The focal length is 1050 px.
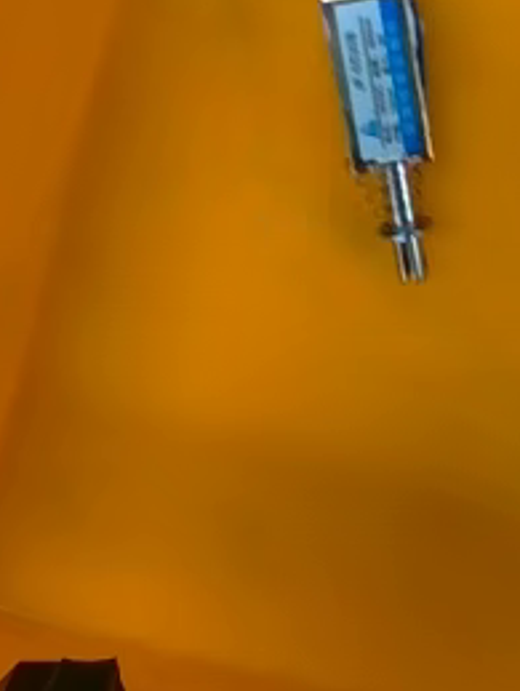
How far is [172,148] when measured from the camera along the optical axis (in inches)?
7.28

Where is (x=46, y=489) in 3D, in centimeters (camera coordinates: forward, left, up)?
(21.5, 4.1, -2.7)

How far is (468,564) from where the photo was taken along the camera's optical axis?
21.6cm

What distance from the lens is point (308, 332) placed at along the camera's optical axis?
0.197m

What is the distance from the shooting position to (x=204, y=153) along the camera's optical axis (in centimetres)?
18.5

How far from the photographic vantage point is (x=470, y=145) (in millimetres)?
180

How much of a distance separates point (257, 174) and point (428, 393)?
0.053 meters

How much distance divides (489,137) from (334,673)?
0.117 meters

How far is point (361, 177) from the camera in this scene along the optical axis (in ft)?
0.605

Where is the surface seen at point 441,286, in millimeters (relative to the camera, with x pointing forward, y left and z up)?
(192, -33, 11)

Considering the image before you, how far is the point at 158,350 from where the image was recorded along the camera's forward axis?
20.1 cm

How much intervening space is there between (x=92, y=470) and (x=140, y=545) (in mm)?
19

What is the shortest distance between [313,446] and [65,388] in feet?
0.159

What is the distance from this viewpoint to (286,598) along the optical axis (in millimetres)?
222

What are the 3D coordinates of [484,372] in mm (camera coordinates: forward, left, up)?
(198, -42, -5)

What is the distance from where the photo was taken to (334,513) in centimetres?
21.3

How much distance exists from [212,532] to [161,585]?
0.016 m

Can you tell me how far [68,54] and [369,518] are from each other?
0.107 metres
